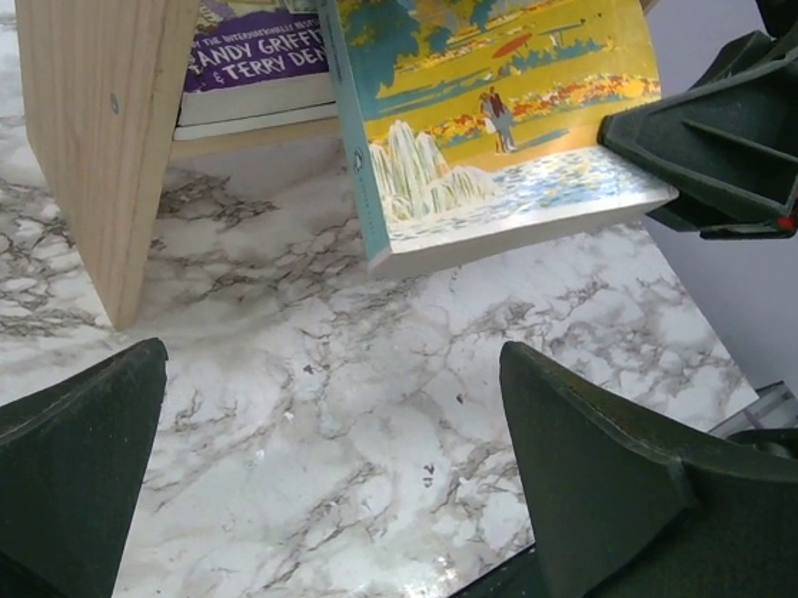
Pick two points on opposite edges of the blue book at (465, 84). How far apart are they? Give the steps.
Physical size ≈ 13.7 cm
Opposite edges: (337, 110), (651, 47)
Apparent size = √((651 - 337)² + (110 - 47)²) = 320 px
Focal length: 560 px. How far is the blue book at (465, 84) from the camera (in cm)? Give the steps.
Depth = focal length × physical size / apparent size = 560 × 13.7 / 320 = 24.0 cm
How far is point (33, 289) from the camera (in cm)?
42.6
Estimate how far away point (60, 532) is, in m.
0.096
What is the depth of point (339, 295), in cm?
53.9
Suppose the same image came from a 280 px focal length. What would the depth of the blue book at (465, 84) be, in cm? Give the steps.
Depth = focal length × physical size / apparent size = 280 × 13.7 / 320 = 12.0 cm
